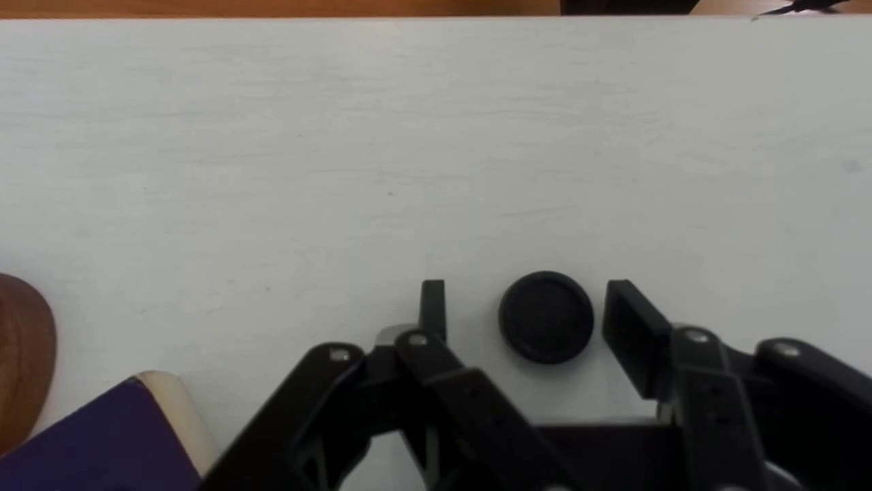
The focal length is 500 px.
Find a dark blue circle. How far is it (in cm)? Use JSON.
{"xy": [546, 318], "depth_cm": 16.7}
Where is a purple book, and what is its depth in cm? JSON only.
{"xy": [102, 443], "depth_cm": 13.2}
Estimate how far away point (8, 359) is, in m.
0.15
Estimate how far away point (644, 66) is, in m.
0.20
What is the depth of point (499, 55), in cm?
19.3
